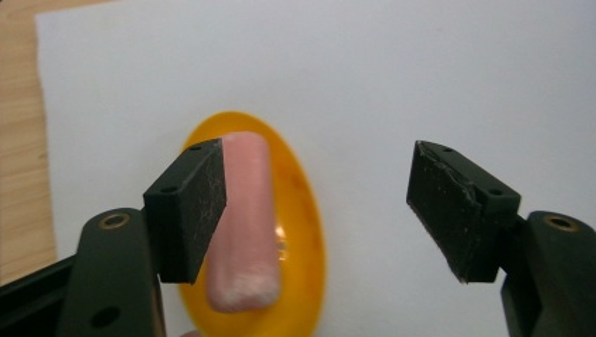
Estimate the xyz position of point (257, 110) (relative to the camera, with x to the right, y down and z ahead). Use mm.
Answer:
(-32, -46, 242)

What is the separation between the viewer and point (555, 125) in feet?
0.873

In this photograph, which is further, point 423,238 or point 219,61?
point 219,61

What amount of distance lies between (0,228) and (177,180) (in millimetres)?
199

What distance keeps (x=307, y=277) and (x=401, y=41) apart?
0.800ft

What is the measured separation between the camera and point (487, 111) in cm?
26.6

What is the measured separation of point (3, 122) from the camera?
0.731ft

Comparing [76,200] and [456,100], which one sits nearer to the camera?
[76,200]

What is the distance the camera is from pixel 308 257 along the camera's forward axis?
0.163 metres

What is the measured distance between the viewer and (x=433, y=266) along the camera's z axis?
0.202 metres

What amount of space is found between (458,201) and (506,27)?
1.097 ft

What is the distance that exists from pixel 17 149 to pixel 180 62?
0.433ft

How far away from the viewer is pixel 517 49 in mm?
305

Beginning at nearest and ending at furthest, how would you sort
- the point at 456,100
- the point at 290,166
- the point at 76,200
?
the point at 290,166
the point at 76,200
the point at 456,100

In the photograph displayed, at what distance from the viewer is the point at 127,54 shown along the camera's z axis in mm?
252

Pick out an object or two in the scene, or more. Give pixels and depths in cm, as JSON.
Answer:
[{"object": "orange dish", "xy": [298, 232], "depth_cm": 17.0}, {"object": "pink block", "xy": [246, 225], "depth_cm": 12.0}]

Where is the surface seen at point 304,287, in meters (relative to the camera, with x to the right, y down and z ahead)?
(0.003, 0.062, 0.159)

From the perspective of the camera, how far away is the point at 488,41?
0.306m
